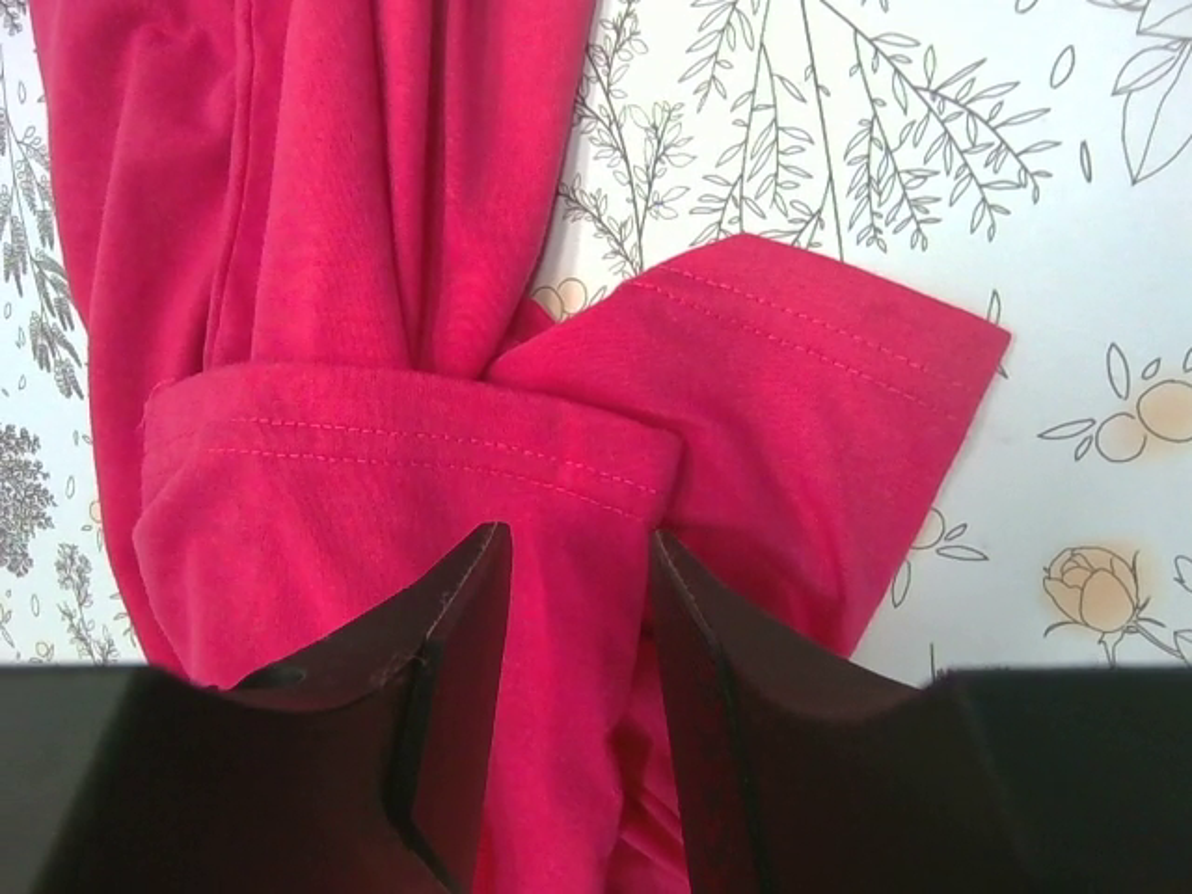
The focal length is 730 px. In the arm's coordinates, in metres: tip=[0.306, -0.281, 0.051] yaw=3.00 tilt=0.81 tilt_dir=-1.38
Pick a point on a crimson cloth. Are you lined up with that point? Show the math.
Crimson cloth: at (304, 187)
Going straight down, the gripper lands at: (590, 531)
Offset right in the image ≈ -0.063 m
Offset up in the image ≈ 0.075 m
Image right, in the arm's axes = (cos(yaw), sin(yaw)) = (cos(3.00), sin(3.00)) = (-0.990, 0.141)
Image up, in the arm's axes = (-sin(yaw), cos(yaw)) = (-0.141, -0.990)
Move = offset right · image right + offset up · image up = -0.063 · (-0.990, 0.141) + 0.075 · (-0.141, -0.990) = (0.052, -0.083) m
Goal = tip + move = (0.306, -0.281) + (0.052, -0.083) = (0.358, -0.364) m
Distance to move = √(0.052² + (-0.083)²) = 0.098 m
Lined up (within 0.02 m)? 0.098 ≥ 0.02, so no
